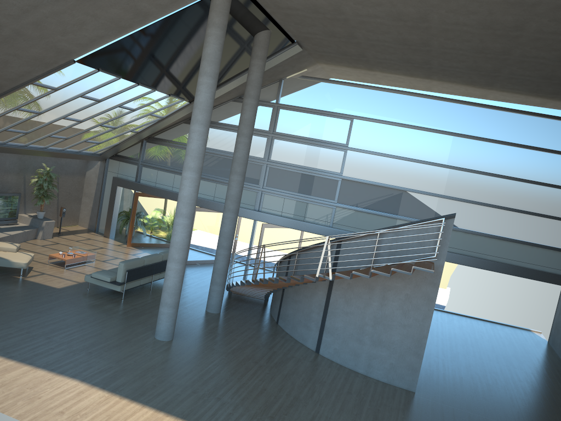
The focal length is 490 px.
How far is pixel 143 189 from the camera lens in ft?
56.4

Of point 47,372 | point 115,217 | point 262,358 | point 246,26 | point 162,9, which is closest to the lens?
point 47,372

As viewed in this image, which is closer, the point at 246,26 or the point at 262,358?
the point at 262,358

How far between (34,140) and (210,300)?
7277 mm

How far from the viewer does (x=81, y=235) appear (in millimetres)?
17575

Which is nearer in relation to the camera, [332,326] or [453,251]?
[332,326]

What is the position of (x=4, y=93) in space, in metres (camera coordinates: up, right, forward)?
(2.58, -6.08, 10.71)

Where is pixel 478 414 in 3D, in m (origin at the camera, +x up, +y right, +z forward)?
(-3.86, 3.73, 9.19)

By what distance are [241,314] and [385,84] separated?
8984mm

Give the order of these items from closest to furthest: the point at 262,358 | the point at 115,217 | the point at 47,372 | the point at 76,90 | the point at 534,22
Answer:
the point at 47,372 → the point at 534,22 → the point at 262,358 → the point at 76,90 → the point at 115,217

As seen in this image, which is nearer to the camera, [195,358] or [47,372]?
[47,372]

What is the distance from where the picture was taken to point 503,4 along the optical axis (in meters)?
7.80

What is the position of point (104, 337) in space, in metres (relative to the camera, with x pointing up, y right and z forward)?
(-2.47, -3.42, 9.46)

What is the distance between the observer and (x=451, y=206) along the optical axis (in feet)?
47.8

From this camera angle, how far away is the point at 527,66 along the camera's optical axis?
1095 centimetres

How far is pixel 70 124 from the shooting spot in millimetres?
13817

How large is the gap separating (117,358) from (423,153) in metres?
10.3

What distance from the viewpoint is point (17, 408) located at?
668cm

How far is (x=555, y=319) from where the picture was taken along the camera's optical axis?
15038 mm

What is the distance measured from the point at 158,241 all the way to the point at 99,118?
563cm

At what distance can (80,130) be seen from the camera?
1452cm

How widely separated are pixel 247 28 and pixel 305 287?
19.8ft

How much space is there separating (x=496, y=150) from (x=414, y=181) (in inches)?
97.4
